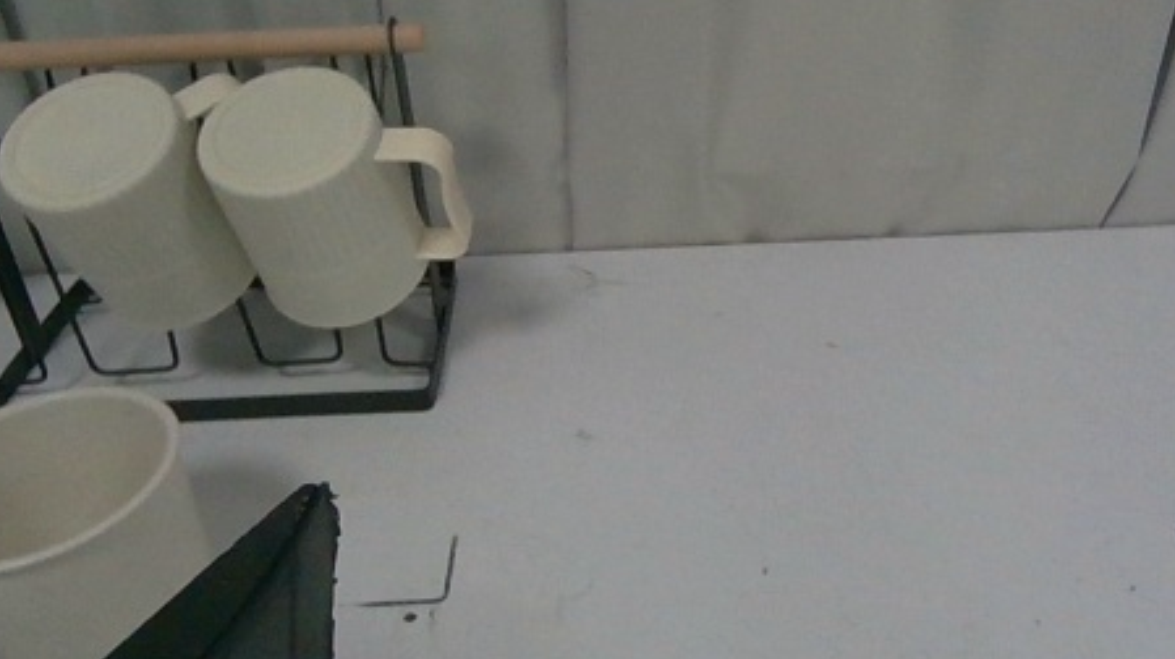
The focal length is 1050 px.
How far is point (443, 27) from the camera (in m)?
0.55
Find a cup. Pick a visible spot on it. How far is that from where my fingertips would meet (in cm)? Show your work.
Where the fingertips would meet: at (716, 489), depth ≈ 10.0 cm
Cup: at (304, 166), depth ≈ 42.3 cm
Ahead = object depth - fingertip depth = 42.3 - 10.0 = 32.3 cm
Right of the fingertips ≈ -14.2 cm
Down from the fingertips ≈ -5.9 cm
Distance = √(ahead² + right² + down²) = √(32.3² + (-14.2)² + (-5.9)²) = 35.8 cm
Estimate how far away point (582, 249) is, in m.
0.65
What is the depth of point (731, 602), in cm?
41.4
